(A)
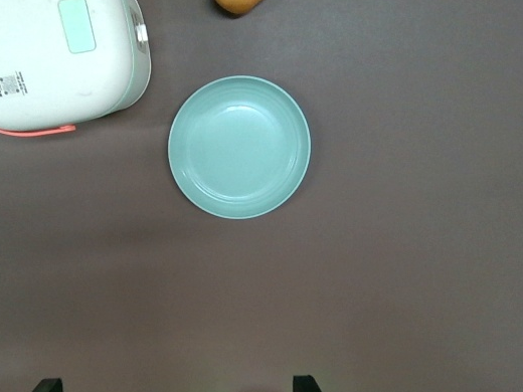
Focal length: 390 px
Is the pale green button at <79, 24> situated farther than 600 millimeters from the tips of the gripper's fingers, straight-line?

No

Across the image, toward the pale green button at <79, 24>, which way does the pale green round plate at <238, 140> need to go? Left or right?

Left

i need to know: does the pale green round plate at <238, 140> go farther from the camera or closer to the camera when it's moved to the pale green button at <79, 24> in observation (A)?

Closer

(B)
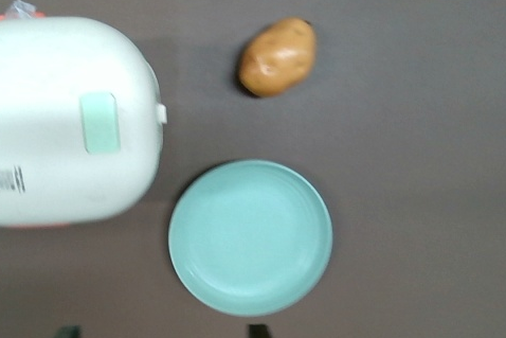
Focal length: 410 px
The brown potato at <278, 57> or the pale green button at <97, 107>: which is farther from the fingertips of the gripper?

The brown potato

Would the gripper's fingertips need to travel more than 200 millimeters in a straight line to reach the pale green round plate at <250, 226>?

Yes

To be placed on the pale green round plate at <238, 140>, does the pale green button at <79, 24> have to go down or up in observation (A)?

Down

